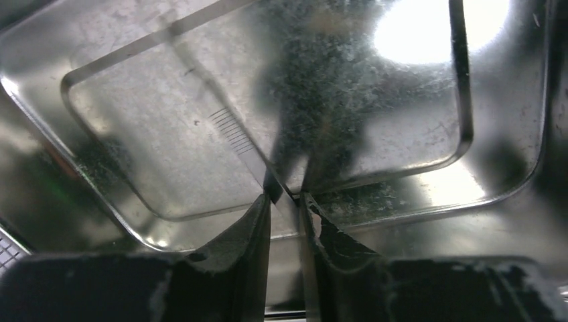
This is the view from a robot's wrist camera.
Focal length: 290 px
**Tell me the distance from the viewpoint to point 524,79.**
It's roughly 108 mm from the lens.

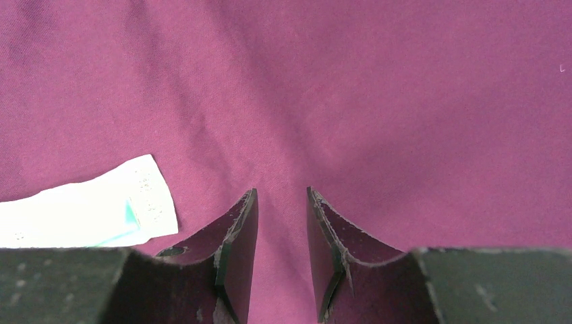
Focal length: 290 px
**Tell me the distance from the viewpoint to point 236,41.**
It's roughly 190 mm from the lens.

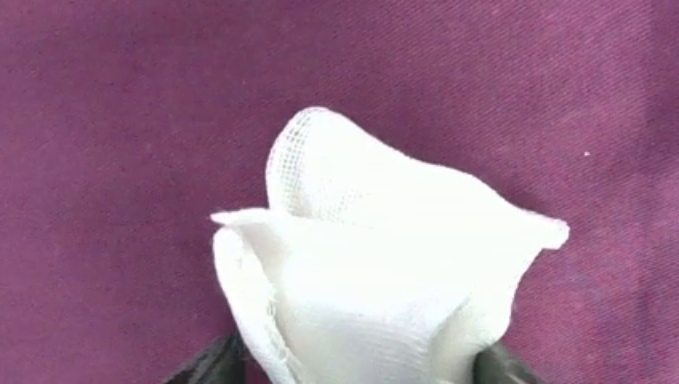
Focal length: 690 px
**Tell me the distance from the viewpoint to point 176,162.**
It's roughly 141 mm from the lens.

